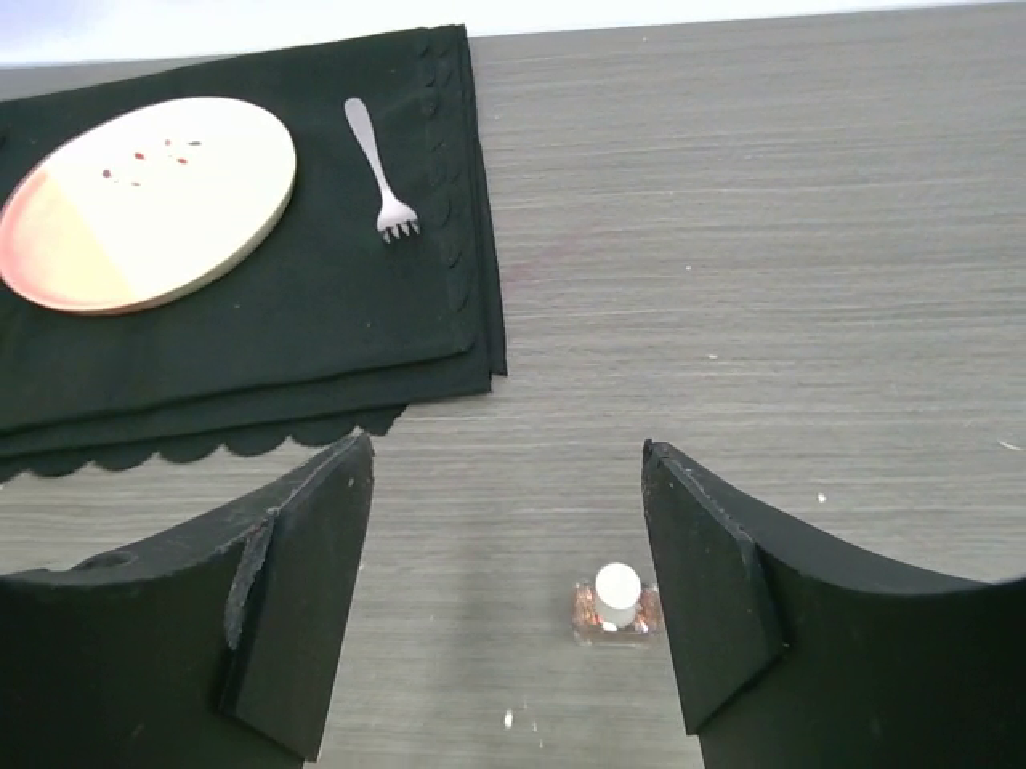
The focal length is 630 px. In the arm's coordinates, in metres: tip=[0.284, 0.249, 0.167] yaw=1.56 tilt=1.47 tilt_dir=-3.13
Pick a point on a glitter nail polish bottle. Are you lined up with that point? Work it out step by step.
Glitter nail polish bottle: pixel (618, 609)
Going straight down, the gripper lands at: (556, 617)
Error right in the image: about 0.026 m
Error up in the image: about -0.013 m
Image right, in the arm's axes = (cos(yaw), sin(yaw)) = (cos(1.56), sin(1.56)) = (0.011, 1.000)
Image up, in the arm's axes = (-sin(yaw), cos(yaw)) = (-1.000, 0.011)
Move = error right * image right + error up * image up = 0.026 * (0.011, 1.000) + (-0.013) * (-1.000, 0.011) = (0.013, 0.026) m
New position = tip + move = (0.284, 0.249) + (0.013, 0.026) = (0.297, 0.275) m
Distance to move = sqrt(0.013^2 + 0.026^2) = 0.029 m
Lined up (within 0.02 m)? 0.029 >= 0.02, so no
